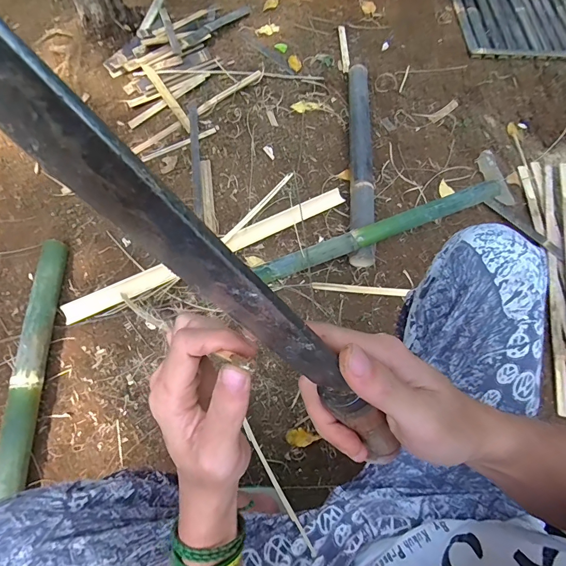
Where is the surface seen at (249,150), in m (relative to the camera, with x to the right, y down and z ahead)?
(-0.095, -0.378, 1.041)

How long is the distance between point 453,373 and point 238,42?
1.26 m

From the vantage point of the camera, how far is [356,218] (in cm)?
92.3

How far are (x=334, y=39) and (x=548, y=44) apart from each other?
32.05 inches

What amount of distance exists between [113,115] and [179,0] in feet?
2.11

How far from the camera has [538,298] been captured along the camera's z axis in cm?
39.9

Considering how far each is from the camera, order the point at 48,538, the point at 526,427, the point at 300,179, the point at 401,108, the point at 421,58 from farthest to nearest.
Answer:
1. the point at 421,58
2. the point at 401,108
3. the point at 300,179
4. the point at 48,538
5. the point at 526,427

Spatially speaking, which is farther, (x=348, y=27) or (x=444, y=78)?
(x=348, y=27)

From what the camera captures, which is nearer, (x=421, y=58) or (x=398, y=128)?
(x=398, y=128)

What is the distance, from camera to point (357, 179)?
0.98m

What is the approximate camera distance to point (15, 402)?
2.314ft

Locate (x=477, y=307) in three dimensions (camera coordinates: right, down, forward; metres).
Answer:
(0.215, 0.027, 0.403)

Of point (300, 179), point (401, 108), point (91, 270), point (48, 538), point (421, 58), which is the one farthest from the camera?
point (421, 58)

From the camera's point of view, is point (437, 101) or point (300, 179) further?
point (437, 101)

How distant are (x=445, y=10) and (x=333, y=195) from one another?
1.12 metres

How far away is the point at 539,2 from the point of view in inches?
59.30

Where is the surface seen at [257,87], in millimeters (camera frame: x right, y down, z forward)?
(-77, -599, 1117)

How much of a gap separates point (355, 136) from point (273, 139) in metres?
0.24

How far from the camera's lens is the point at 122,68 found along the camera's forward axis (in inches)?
40.79

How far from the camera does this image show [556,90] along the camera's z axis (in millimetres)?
1263

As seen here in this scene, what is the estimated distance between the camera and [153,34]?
1079 mm

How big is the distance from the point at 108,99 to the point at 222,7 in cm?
59.0

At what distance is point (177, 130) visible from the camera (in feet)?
3.34
